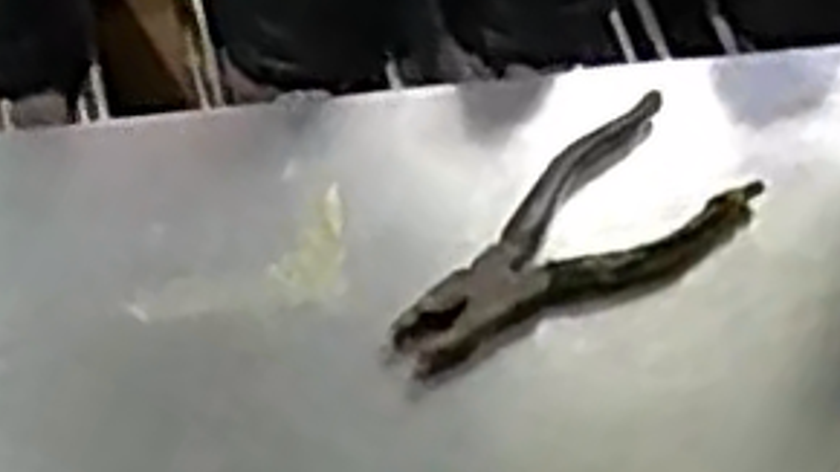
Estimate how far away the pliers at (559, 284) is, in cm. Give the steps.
Edge pixels: (660, 92), (397, 358)
Real size parallel to the image plane ≈ 16.6 cm
Size in pixels = sqrt((660 - 397)^2 + (358 - 92)^2) = 374 px
Focal length ≈ 1760 px
Distance = focal length * real size / size in pixels = 1760 * 16.6 / 374 = 78.1 cm
